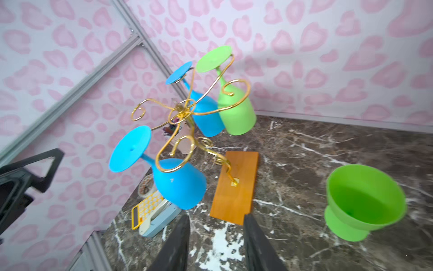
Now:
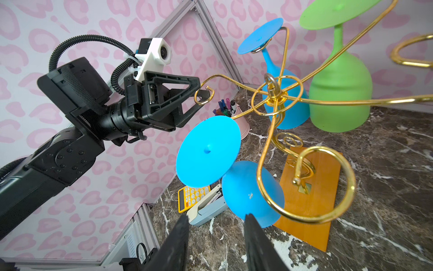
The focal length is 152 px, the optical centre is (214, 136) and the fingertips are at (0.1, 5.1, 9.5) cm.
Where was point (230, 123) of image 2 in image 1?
[148, 129]
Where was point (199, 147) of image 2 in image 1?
[126, 148]
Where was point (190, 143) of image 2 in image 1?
[121, 147]
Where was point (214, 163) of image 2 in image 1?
[137, 155]
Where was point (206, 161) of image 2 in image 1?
[130, 156]
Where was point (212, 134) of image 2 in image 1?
[137, 138]
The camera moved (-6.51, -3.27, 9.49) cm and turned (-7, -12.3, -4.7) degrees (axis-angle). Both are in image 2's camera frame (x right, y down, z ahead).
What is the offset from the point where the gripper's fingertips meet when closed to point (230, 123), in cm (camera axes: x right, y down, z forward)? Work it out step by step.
Same point in image 1: (148, 129)
Lens distortion: small
Corrected for the turn = (148, 129) rotated by (7, 12.3, 4.7) degrees = (185, 107)
Parallax in x = 185 − 230 = -45 px
Pixels from centre = 185 − 214 = -29 px
Depth = (focal length × move right − pixels from centre × move ahead) / parallax = (152 × (-6.51) − (-29) × 9.49) / (-45) = (-989.52 − (-275.21)) / (-45) = -714.31 / (-45) = 15.9 cm
Right of the camera = (x − centre x) × depth / focal length = (230 − 214) × 15.9 / 152 = 1.7 cm
Down from the camera = (y − centre y) × depth / focal length = (123 − 136) × 15.9 / 152 = -1.4 cm
From the fingertips = (right, down, depth) − fingertips = (1.7, -1.4, 15.9) − (0.1, 5.1, 9.5) = (1.6, -6.5, 6.4) cm
Between the fingers? no
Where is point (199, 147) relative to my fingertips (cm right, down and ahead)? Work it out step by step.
Same point in image 1: (126, 148)
Lens distortion: small
Corrected for the turn = (126, 148) rotated by (7, 12.3, 4.7) degrees = (165, 124)
Parallax in x = 165 − 199 = -34 px
Pixels from centre = 165 − 214 = -49 px
Depth = (focal length × move right − pixels from centre × move ahead) / parallax = (152 × (-6.51) − (-49) × 9.49) / (-34) = (-989.52 − (-465.01)) / (-34) = -524.51 / (-34) = 15.4 cm
Right of the camera = (x − centre x) × depth / focal length = (199 − 214) × 15.4 / 152 = -1.5 cm
Down from the camera = (y − centre y) × depth / focal length = (147 − 136) × 15.4 / 152 = 1.1 cm
From the fingertips = (right, down, depth) − fingertips = (-1.5, 1.1, 15.4) − (0.1, 5.1, 9.5) = (-1.6, -4.0, 5.9) cm
Between the fingers? no
